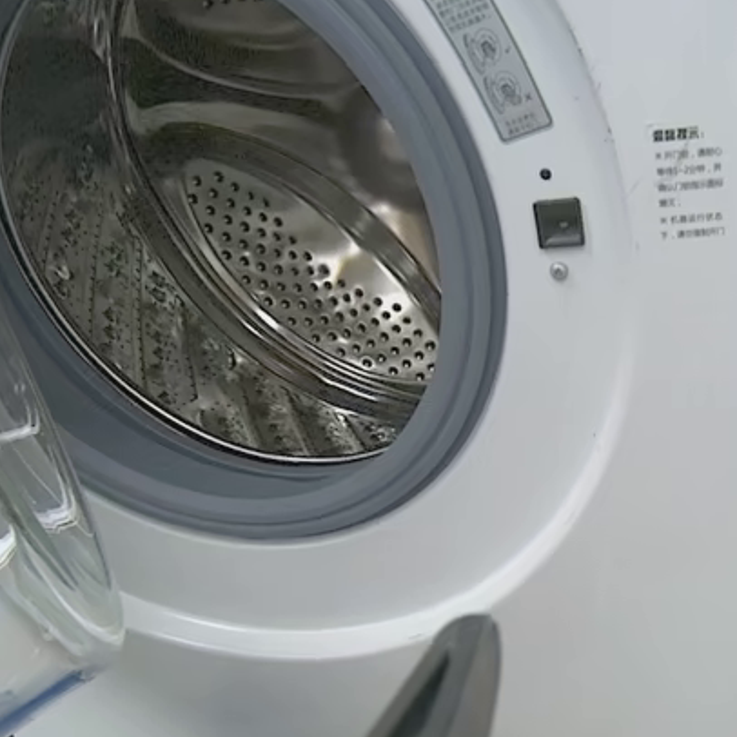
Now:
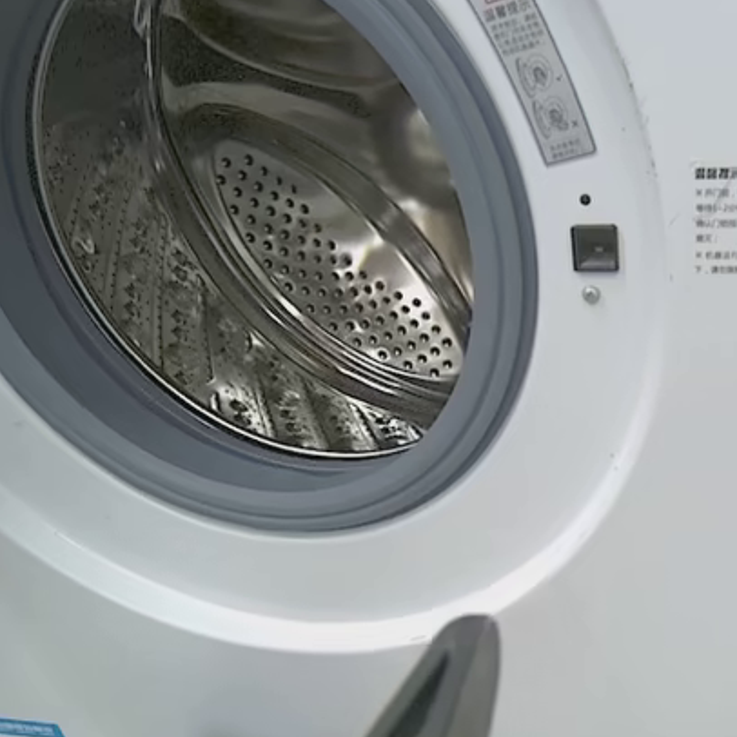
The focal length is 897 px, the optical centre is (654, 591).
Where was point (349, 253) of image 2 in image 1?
[326, 263]
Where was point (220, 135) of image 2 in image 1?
[189, 154]
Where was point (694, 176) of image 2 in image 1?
[652, 140]
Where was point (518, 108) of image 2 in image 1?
[469, 84]
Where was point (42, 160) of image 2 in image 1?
[4, 183]
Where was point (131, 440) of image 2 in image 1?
[112, 457]
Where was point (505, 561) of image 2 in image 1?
[495, 555]
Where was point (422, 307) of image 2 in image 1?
[402, 312]
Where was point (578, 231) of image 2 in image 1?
[540, 207]
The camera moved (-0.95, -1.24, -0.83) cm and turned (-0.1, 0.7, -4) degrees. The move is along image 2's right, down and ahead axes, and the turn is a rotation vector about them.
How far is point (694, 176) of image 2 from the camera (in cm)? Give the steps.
Same point in image 1: (652, 140)
Lens distortion: small
With the camera's turn undone = (652, 140) rotated by (0.1, -0.7, 4) degrees = (673, 139)
Disparity in y = 139 - 176 = -37 px
Pixels from centre = 139 - 591 = -452 px
Depth = (focal length * move down - pixels from centre * move ahead) / disparity = (897 * (-1.24) - (-452) * (-0.83)) / (-37) = (-1112.28 - 375.16) / (-37) = -1487.44 / (-37) = 40.2 cm
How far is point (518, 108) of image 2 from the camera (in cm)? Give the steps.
Same point in image 1: (469, 84)
Lens distortion: small
With the camera's turn undone = (469, 84) rotated by (0.1, -0.7, 4) degrees = (493, 69)
Disparity in y = 69 - 108 = -39 px
Pixels from centre = 69 - 591 = -522 px
Depth = (focal length * move down - pixels from centre * move ahead) / disparity = (897 * (-1.24) - (-522) * (-0.83)) / (-39) = (-1112.28 - 433.26) / (-39) = -1545.54 / (-39) = 39.6 cm
